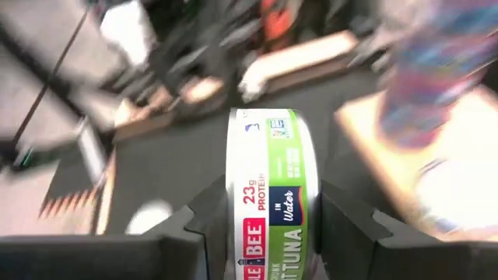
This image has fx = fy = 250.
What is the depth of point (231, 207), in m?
0.085
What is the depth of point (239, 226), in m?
0.084
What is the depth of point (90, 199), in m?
0.580
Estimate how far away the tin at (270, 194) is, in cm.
8.6
